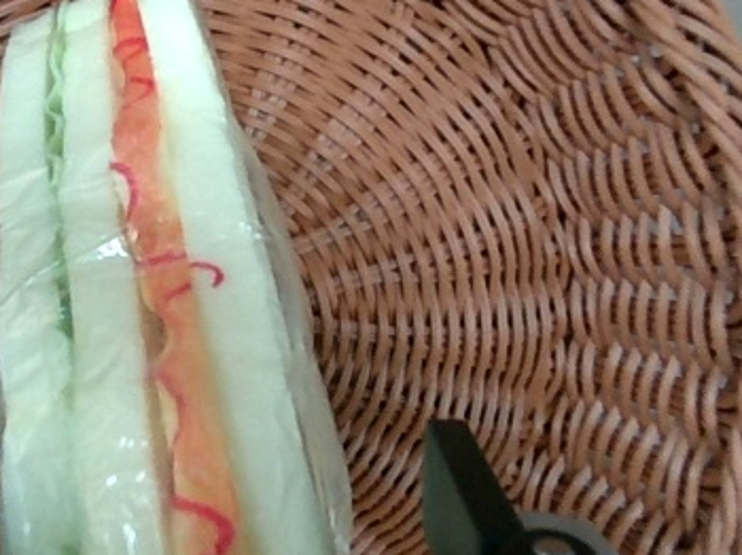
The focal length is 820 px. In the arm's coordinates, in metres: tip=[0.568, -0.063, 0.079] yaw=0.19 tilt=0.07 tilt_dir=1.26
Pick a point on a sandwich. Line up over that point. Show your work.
Sandwich: at (157, 331)
Going straight down, the gripper lands at: (197, 437)
Error right in the picture ≈ -0.005 m
Error up in the picture ≈ 0.028 m
Picture right, in the arm's axes = (cos(yaw), sin(yaw)) = (cos(0.19), sin(0.19)) = (0.982, 0.189)
Picture up, in the arm's axes = (-sin(yaw), cos(yaw)) = (-0.189, 0.982)
Move = error right × picture right + error up × picture up = -0.005 × (0.982, 0.189) + 0.028 × (-0.189, 0.982) = (-0.010, 0.027) m
New position = tip + move = (0.568, -0.063) + (-0.010, 0.027) = (0.558, -0.036) m
Distance to move = √((-0.010)² + 0.027²) = 0.029 m
Lined up already (within 0.02 m)? 0.029 ≥ 0.02, so no
